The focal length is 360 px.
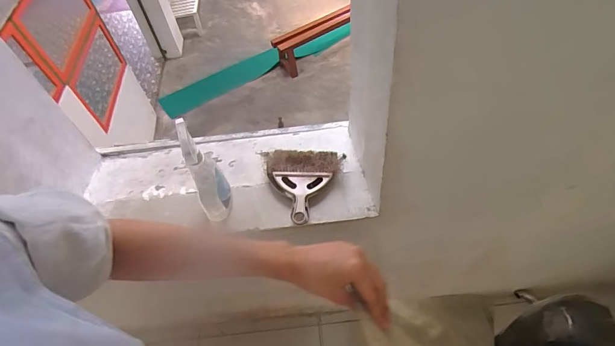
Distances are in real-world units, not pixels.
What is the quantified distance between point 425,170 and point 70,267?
637mm

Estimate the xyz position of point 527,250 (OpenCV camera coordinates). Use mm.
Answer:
(600, 211, 984)

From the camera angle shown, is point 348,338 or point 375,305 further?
point 348,338

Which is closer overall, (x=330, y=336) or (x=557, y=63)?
(x=557, y=63)

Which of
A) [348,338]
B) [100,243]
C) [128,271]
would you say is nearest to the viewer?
[100,243]

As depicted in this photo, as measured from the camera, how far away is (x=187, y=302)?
3.565 ft

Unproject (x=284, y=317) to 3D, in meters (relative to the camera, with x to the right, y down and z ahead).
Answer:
(-0.076, 0.485, 1.215)

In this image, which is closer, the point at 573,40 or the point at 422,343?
the point at 422,343

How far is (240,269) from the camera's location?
39.5 cm

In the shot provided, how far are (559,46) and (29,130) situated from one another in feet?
3.188

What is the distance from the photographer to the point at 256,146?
92.4 centimetres

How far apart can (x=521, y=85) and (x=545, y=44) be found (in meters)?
0.076

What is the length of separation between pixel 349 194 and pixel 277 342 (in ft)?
2.263

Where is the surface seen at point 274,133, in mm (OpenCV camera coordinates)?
(-86, -103, 944)

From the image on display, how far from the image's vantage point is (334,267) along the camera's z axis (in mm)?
389

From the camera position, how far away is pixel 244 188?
0.828 metres

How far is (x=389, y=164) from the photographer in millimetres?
703

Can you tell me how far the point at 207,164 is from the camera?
0.722 metres

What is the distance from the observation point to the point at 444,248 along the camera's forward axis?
88.9cm

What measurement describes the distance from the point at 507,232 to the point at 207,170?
716 millimetres

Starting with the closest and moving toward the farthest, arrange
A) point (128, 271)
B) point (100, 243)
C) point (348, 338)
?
point (100, 243)
point (128, 271)
point (348, 338)

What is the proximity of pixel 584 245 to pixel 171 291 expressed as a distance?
118.6cm

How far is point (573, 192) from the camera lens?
76.2 cm
